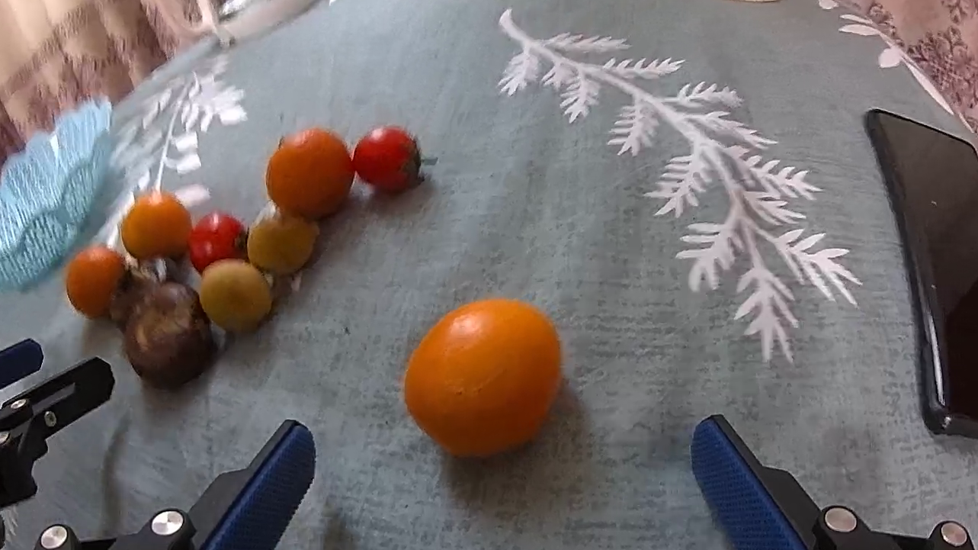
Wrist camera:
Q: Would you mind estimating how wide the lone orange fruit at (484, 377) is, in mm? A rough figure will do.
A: Approximately 38 millimeters.
